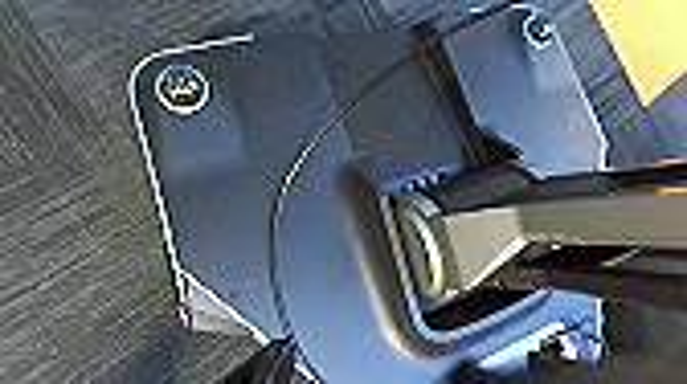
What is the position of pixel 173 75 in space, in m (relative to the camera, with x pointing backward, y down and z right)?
(-0.399, -0.139, -0.180)

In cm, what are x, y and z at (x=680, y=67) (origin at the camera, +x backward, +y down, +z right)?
(-104.5, -38.8, 98.2)

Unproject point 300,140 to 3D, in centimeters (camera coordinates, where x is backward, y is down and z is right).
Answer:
(-43.4, -7.3, -4.5)

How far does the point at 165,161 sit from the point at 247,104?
11.1cm

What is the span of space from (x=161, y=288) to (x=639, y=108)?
4.581 feet

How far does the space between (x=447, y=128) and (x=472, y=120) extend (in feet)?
0.114

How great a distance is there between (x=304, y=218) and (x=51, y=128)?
18.89 inches

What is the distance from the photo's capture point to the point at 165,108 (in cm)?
39.2

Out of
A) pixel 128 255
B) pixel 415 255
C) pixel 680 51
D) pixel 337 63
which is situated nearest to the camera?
pixel 415 255

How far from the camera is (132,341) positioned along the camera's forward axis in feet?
1.989

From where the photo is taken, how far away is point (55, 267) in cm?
57.8

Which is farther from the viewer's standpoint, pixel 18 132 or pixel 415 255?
pixel 18 132

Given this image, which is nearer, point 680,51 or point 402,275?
point 402,275

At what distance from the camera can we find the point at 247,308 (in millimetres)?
378

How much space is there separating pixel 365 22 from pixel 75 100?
576 mm

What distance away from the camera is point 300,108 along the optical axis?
17.44 inches

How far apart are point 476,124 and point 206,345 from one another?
1.884ft

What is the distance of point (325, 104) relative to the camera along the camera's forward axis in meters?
0.455

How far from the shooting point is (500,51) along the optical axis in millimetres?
552

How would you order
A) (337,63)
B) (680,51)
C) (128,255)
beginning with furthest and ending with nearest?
(680,51)
(128,255)
(337,63)

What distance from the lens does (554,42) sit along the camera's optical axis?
0.589 m

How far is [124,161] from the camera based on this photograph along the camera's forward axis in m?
0.621

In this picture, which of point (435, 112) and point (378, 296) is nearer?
point (378, 296)
